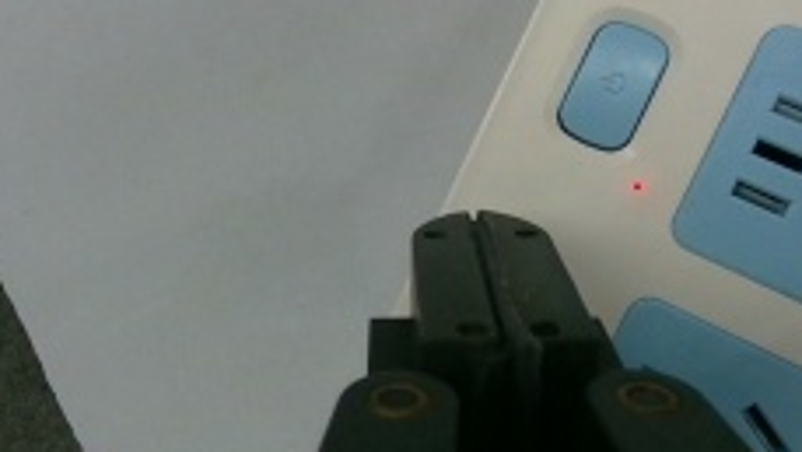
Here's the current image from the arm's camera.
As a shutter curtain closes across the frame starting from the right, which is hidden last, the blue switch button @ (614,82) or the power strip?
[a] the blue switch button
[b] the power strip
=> a
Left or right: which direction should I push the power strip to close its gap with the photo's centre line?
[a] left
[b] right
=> a
